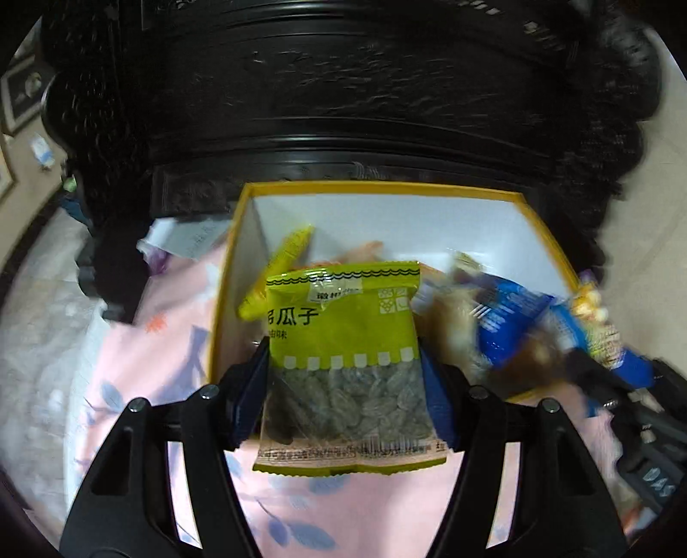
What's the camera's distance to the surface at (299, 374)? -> about 9.9 cm
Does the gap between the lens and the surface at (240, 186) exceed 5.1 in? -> yes
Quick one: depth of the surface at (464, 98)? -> about 24.9 cm
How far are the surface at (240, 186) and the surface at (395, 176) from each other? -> about 20.2 cm
